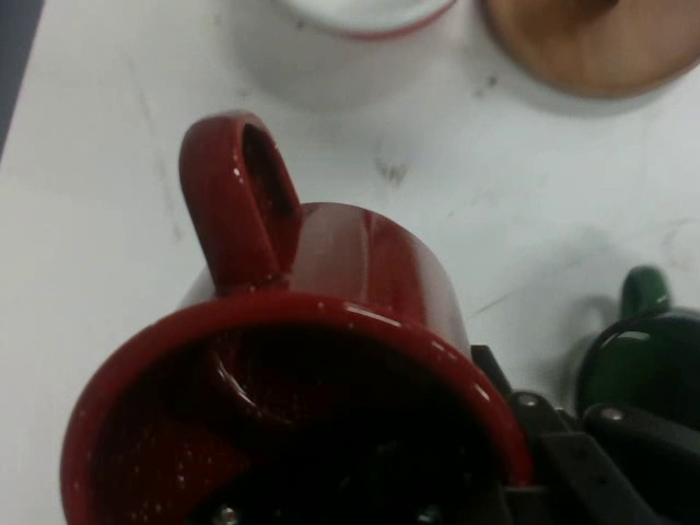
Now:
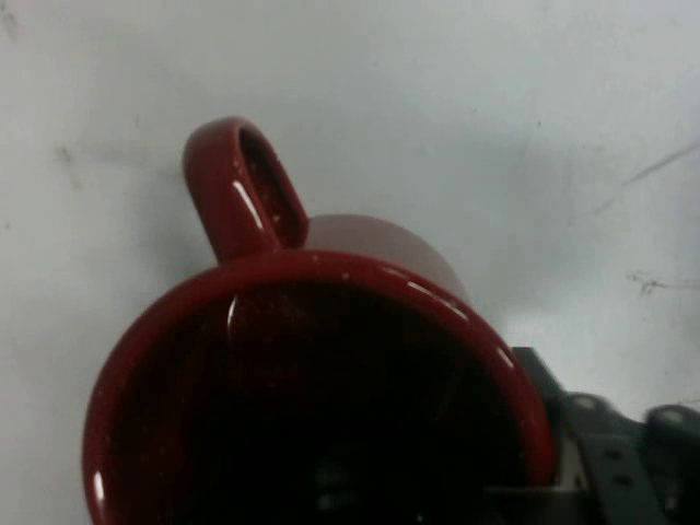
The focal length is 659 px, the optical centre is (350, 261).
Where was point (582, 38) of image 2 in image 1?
[447, 242]
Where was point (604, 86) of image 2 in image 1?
[459, 264]
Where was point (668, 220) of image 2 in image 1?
[497, 331]
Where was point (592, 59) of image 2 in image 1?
[452, 251]
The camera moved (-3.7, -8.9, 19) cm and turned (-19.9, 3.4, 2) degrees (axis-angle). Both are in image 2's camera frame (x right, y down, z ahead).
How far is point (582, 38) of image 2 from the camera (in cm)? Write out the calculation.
In image 1: (447, 242)
Lens distortion: small
Corrected for the turn = (447, 242) rotated by (19.9, -3.4, -2) degrees = (408, -1)
Parallax in x = 408 - 582 = -174 px
Pixels from centre = 408 - 350 = 58 px
Depth = (focal length × move right - pixels from centre × move ahead) / parallax = (659 × (-3.7) - 58 × 19) / (-174) = (-2438.3 - 1102) / (-174) = -3540.3 / (-174) = 20.3 cm
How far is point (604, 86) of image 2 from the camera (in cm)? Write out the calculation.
In image 1: (459, 264)
Lens distortion: small
Corrected for the turn = (459, 264) rotated by (19.9, -3.4, -2) degrees = (420, 23)
Parallax in x = 420 - 604 = -184 px
Pixels from centre = 420 - 350 = 70 px
Depth = (focal length × move right - pixels from centre × move ahead) / parallax = (659 × (-3.7) - 70 × 19) / (-184) = (-2438.3 - 1330) / (-184) = -3768.3 / (-184) = 20.5 cm
